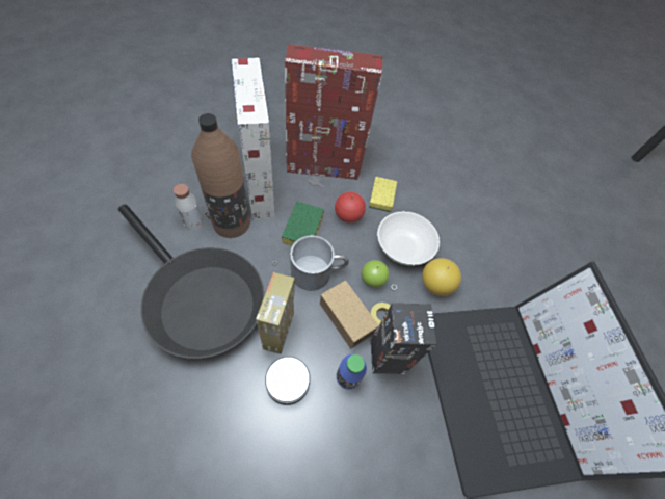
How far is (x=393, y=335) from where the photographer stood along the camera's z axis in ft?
2.01

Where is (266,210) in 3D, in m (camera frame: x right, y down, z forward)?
(-0.156, -0.092, 0.906)

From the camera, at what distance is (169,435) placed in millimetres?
681

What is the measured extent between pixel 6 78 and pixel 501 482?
159.4 cm

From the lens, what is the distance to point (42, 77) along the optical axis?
44.11 inches

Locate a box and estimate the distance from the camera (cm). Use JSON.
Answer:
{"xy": [402, 338], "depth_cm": 60.3}

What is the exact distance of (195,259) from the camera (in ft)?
2.73

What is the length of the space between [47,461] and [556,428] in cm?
91.5

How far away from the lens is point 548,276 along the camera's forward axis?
926mm

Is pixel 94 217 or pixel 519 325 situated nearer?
pixel 519 325

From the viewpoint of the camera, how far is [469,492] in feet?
2.19

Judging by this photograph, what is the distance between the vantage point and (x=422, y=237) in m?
0.93

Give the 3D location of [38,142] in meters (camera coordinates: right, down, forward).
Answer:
(-0.762, -0.276, 0.994)

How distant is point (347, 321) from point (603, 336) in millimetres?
453

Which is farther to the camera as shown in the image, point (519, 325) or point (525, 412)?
point (519, 325)

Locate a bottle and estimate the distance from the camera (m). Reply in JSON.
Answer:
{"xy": [351, 371], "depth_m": 0.671}

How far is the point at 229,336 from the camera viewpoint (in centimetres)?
77.7

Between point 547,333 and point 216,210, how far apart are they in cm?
72.7

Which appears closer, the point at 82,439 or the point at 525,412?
the point at 82,439
